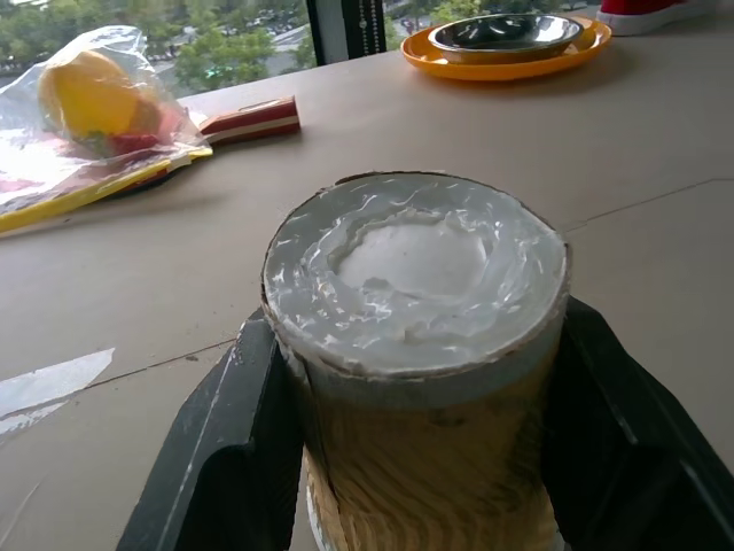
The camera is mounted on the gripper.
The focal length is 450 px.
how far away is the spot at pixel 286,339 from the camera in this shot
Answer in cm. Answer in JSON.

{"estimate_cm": 6.5}

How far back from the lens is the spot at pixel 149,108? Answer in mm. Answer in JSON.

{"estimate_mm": 338}

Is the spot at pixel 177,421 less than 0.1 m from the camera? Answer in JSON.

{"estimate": true}

